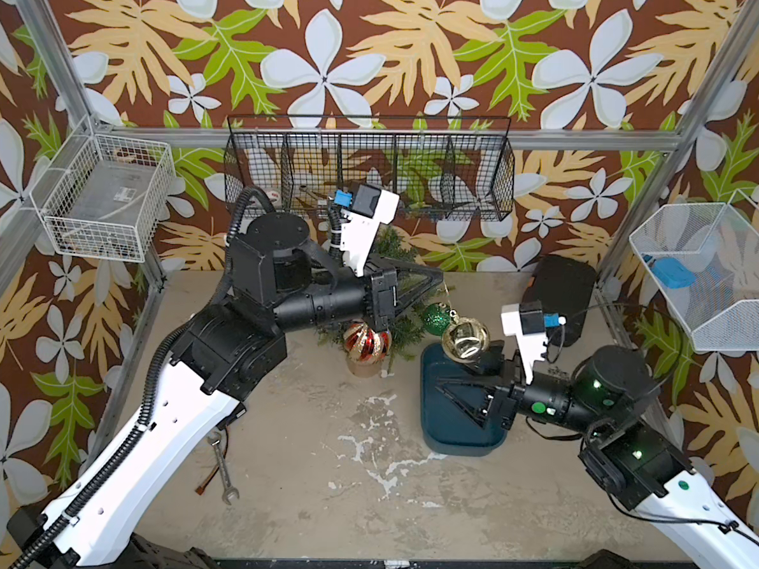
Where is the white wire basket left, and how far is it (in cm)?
(107, 196), 87.4 cm
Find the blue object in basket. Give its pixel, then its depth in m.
(672, 270), 0.880 m
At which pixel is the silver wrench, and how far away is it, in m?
(214, 438), 0.941 m
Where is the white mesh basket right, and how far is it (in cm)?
(750, 289), 80.1 cm
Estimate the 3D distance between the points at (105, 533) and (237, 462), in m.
0.549
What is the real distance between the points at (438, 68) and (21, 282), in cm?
81.4
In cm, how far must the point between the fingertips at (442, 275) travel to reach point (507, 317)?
9.4
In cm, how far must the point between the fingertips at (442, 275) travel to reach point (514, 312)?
9.6
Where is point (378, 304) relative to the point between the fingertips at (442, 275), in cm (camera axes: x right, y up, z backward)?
-7.5, -3.5, 6.1
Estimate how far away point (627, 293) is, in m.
1.182
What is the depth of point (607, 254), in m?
1.210
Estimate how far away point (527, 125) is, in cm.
93.4
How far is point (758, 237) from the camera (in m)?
0.776
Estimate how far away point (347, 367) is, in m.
1.054
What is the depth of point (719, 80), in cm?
85.3
